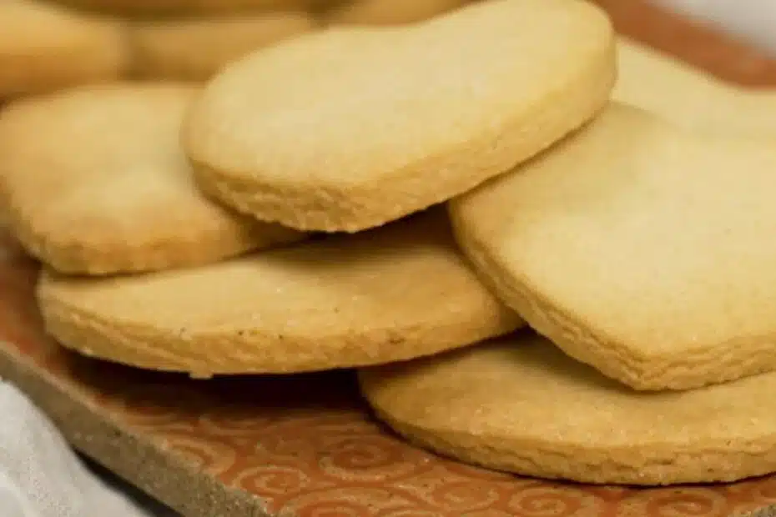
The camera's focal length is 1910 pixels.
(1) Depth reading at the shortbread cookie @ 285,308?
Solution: around 241 mm
